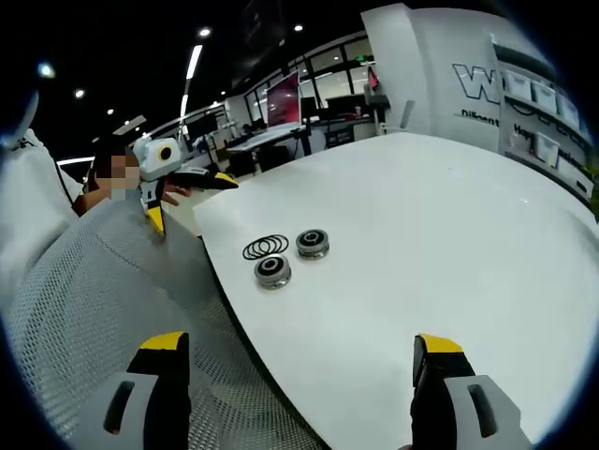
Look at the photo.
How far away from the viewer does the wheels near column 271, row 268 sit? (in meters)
about 0.215 meters
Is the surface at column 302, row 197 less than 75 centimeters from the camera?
yes
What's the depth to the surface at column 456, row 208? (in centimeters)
about 24.5 centimeters
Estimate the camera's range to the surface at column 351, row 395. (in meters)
about 0.109 meters
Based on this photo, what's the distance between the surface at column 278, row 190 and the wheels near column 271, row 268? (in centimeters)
about 26.4 centimeters
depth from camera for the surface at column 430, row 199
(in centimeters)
about 28.0 centimeters
